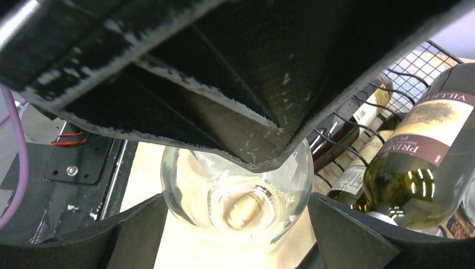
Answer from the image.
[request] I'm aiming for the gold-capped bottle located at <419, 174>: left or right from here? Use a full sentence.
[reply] Relative to my fingers, the gold-capped bottle located at <419, 174> is on my right.
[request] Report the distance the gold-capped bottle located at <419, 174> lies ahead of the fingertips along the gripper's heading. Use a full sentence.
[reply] To be level with the gold-capped bottle located at <419, 174>, the gripper must still advance 1.6 in.
